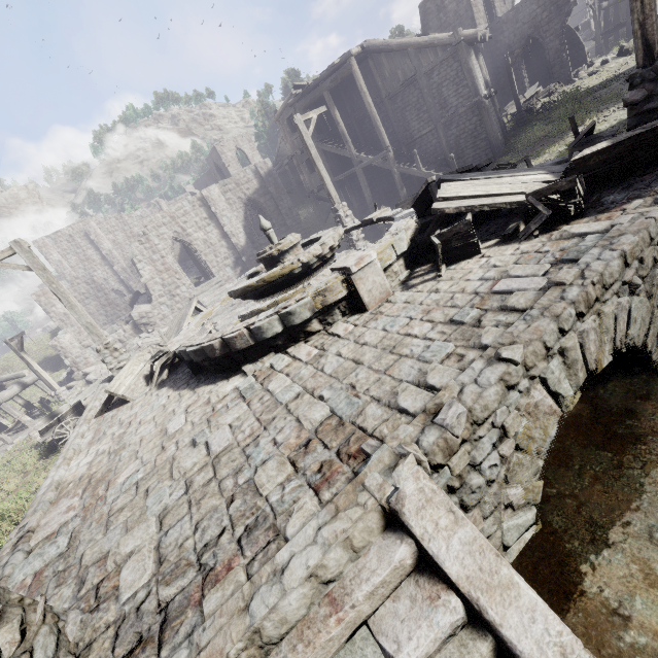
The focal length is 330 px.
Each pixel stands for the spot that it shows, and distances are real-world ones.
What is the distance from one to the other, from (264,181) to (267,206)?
1.92 metres

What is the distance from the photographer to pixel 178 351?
6.75m

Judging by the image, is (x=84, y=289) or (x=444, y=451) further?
(x=84, y=289)

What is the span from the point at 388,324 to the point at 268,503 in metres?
2.72

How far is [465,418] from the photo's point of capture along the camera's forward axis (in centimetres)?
246

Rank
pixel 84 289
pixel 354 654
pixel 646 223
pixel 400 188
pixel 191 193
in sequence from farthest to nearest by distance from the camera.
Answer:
pixel 191 193 > pixel 84 289 > pixel 400 188 > pixel 646 223 > pixel 354 654

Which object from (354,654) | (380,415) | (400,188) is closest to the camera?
(354,654)

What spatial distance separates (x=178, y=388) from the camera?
6.74 metres

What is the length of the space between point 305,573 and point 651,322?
4.30 m

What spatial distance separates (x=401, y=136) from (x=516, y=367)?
75.7 ft

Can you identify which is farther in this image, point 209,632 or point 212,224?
point 212,224

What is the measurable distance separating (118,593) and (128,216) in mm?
46473

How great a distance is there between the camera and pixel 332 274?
5.52 meters

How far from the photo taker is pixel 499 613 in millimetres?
1846

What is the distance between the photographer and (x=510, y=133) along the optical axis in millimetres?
22045

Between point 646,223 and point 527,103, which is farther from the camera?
point 527,103

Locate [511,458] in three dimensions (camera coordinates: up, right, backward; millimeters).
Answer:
(-1082, 1519, -2749)

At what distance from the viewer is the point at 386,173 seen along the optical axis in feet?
76.6

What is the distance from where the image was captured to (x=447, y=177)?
6.29m

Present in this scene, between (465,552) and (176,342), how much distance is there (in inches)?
247

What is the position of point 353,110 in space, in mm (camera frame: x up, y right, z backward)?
(14738, 1661, -22278)

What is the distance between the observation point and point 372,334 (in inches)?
180

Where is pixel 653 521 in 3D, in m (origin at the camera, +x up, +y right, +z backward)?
(-1.58, 2.66, -2.71)
